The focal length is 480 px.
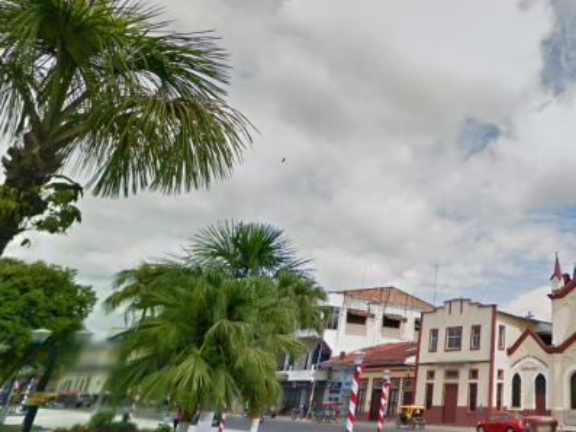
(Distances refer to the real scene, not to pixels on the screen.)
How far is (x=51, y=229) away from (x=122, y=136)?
1.65 metres

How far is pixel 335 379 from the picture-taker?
4487 centimetres

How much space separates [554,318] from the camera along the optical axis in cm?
3585

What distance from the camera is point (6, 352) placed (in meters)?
25.6

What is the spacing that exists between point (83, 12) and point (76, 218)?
286cm

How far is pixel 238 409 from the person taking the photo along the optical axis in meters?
9.95

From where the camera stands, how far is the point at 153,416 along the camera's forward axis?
33.6 feet

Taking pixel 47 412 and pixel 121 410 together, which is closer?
pixel 121 410

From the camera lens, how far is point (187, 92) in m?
8.00

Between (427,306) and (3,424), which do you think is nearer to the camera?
(3,424)

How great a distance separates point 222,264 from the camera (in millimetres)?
16342

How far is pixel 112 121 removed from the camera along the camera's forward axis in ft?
24.2

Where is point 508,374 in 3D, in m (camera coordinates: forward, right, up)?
(34.85, 17.41, -12.55)

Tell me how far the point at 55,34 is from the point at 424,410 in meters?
37.3

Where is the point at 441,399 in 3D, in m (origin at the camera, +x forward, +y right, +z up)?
(36.75, 12.52, -14.73)

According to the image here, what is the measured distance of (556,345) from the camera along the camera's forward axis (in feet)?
110

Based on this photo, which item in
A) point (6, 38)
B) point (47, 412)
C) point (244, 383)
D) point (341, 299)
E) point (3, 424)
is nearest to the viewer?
point (6, 38)

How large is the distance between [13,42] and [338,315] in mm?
45775

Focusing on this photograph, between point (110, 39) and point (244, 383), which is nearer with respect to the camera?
point (110, 39)

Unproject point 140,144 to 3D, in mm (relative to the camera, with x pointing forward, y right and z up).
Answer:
(7457, -1950, 1022)

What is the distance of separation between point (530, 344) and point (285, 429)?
19.5m

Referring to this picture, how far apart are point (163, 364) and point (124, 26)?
237 inches

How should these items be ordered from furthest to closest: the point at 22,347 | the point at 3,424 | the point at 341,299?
the point at 341,299
the point at 3,424
the point at 22,347
